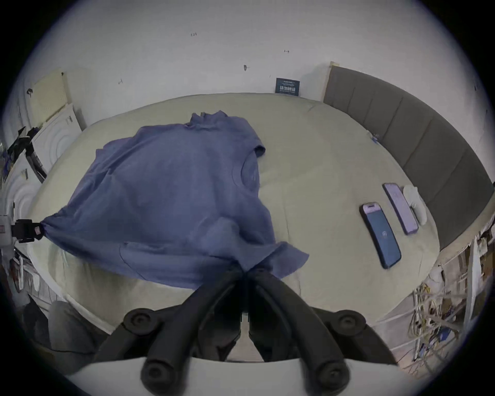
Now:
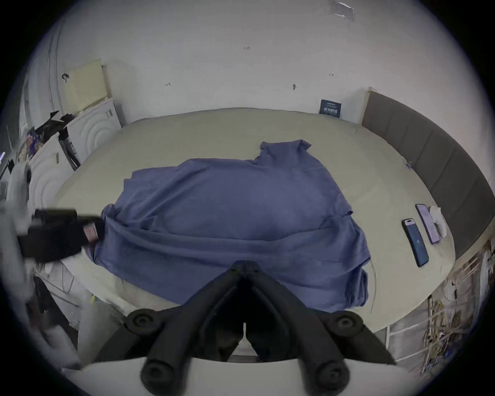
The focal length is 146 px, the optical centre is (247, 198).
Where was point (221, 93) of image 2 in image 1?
[170, 84]
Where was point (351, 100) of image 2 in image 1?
[310, 77]
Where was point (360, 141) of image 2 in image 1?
[314, 116]
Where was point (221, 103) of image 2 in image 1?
[171, 93]
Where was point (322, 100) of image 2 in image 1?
[278, 79]
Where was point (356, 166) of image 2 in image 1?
[298, 142]
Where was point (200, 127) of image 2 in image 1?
[141, 122]
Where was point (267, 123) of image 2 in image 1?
[207, 107]
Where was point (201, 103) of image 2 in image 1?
[152, 96]
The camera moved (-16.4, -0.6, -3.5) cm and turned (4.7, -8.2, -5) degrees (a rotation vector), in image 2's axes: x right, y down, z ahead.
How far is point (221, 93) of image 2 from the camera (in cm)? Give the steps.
Match in image 1: (170, 84)
Lens distortion: too large to triangulate
Depth ≈ 89.5 cm
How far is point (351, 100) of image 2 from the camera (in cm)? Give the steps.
Match in image 1: (310, 77)
Lens distortion: too large to triangulate
Depth ≈ 78.3 cm
